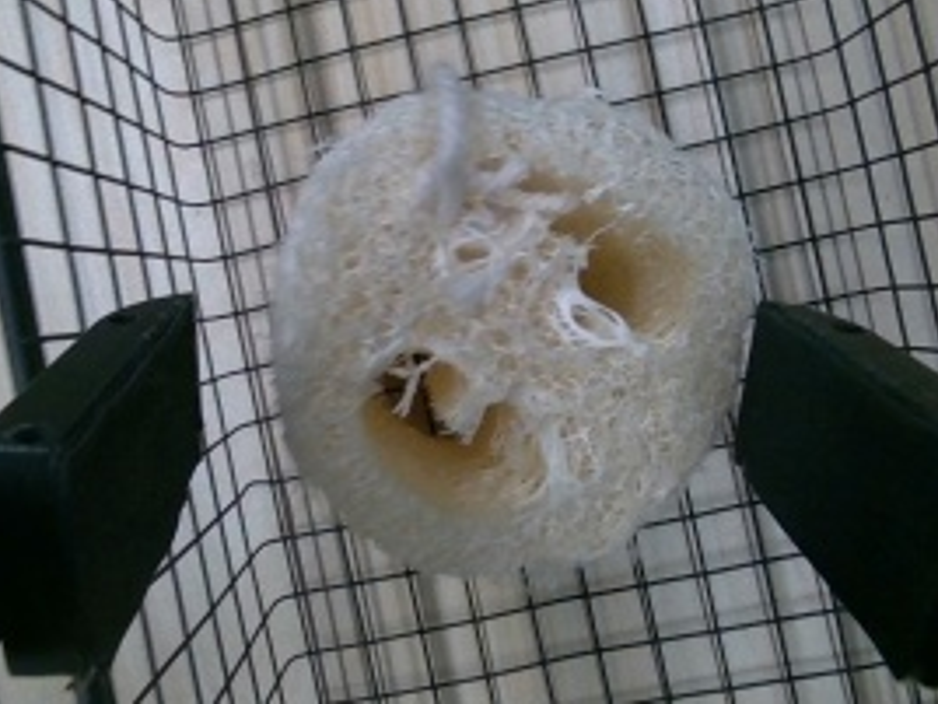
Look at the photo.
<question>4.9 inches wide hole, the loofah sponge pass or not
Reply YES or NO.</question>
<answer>YES</answer>
